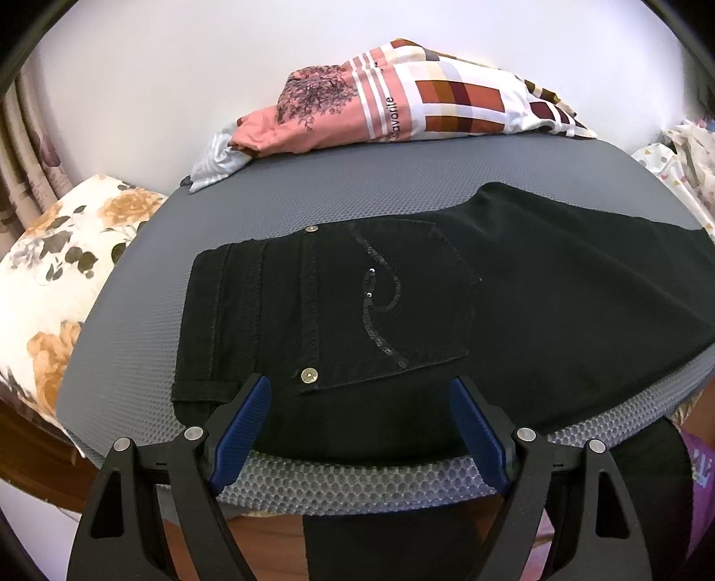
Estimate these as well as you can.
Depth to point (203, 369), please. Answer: About 0.140 m from the camera.
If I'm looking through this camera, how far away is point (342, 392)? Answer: It's about 0.142 m away.
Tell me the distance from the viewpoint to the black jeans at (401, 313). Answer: About 0.164 m.
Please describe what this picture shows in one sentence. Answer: A black garment with a pocket and metal studs lies on a padded board in front of a gripper, with a bundle of multicoloured fabric behind it.
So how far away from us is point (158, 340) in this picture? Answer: Somewhere near 0.213 m.
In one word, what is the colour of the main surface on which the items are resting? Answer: Grey
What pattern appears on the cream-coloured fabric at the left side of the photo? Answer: Flowers and leaves
